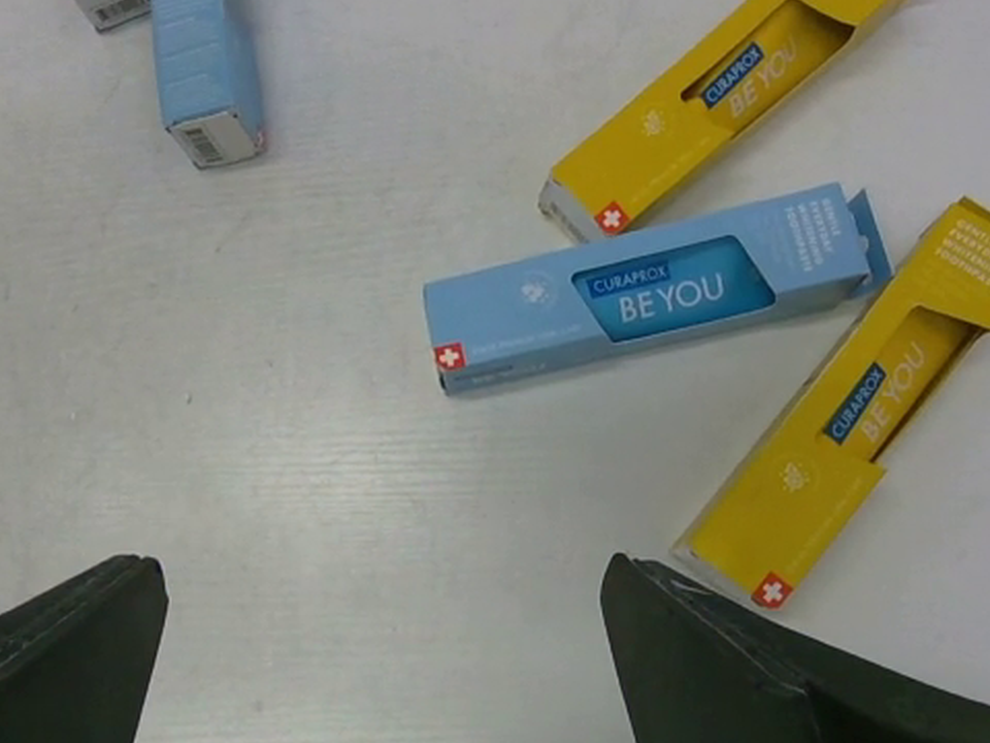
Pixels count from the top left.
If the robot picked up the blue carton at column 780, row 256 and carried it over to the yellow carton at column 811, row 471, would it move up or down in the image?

down

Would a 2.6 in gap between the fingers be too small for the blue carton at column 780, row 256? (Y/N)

N

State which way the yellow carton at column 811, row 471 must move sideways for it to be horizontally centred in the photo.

left

